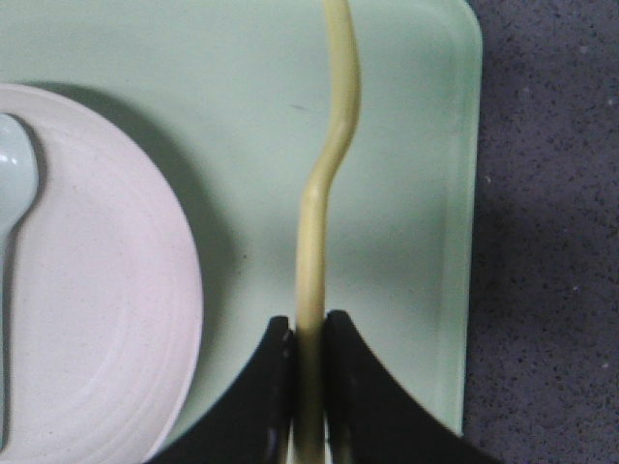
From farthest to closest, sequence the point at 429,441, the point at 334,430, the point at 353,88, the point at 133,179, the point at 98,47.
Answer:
the point at 98,47 → the point at 133,179 → the point at 353,88 → the point at 334,430 → the point at 429,441

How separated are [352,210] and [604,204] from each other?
11.8 centimetres

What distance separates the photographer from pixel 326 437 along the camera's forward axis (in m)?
0.098

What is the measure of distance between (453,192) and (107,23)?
0.187m

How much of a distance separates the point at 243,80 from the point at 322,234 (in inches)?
5.81

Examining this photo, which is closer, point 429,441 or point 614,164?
point 429,441

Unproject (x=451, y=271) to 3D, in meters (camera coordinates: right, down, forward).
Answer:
(0.066, 0.023, 0.218)

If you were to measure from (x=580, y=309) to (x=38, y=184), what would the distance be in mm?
258

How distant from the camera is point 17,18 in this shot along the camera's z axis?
0.782ft

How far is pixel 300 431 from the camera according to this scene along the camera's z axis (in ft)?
0.304

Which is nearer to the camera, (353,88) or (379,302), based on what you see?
(353,88)

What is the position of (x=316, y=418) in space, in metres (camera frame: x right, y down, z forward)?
(0.002, 0.039, 0.094)

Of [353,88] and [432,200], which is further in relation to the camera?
[432,200]

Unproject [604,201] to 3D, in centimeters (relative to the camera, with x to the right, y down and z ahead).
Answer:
(14.0, -0.9, 22.6)

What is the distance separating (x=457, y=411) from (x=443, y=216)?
0.283ft

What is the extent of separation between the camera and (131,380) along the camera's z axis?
0.713 feet

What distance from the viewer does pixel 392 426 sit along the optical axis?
0.225ft

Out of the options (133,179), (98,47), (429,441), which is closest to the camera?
(429,441)

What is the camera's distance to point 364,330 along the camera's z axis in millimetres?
222

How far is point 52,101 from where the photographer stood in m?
0.208

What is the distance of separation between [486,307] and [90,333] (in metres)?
0.184

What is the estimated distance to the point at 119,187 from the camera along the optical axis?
22.2cm

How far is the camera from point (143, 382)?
21.5 cm
